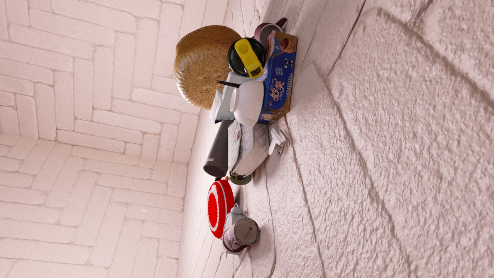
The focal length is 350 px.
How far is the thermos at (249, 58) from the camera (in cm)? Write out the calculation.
Edge pixels: (251, 37), (251, 78)
Real size parallel to the image plane: about 10.8 cm
Size in pixels = 78 - 37 = 41 px
Distance = focal length * real size / size in pixels = 350 * 10.8 / 41 = 92.2 cm
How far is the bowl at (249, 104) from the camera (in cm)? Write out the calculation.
Edge pixels: (249, 80), (249, 127)
Real size parallel to the image plane: about 11.6 cm
Size in pixels = 127 - 80 = 47 px
Distance = focal length * real size / size in pixels = 350 * 11.6 / 47 = 86.4 cm
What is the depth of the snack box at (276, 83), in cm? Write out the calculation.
Edge pixels: (279, 32), (268, 124)
Real size parallel to the image plane: about 24.4 cm
Size in pixels = sqrt((279 - 268)^2 + (124 - 32)^2) = 93 px
Distance = focal length * real size / size in pixels = 350 * 24.4 / 93 = 91.8 cm
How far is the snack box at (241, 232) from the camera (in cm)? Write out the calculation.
Edge pixels: (223, 246), (257, 224)
Real size parallel to the image plane: about 10.7 cm
Size in pixels = sqrt((257 - 223)^2 + (246 - 224)^2) = 40 px
Distance = focal length * real size / size in pixels = 350 * 10.7 / 40 = 93.6 cm
